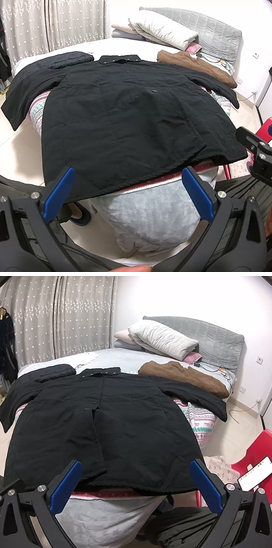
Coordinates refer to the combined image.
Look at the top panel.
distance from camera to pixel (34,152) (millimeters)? 667 mm.
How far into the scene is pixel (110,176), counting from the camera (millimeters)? 169 mm.
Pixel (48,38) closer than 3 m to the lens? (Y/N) Y.
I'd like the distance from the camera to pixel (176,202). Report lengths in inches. 6.7 in.
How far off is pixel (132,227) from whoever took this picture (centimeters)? 15.7 cm.
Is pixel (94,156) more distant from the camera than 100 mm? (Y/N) Y.
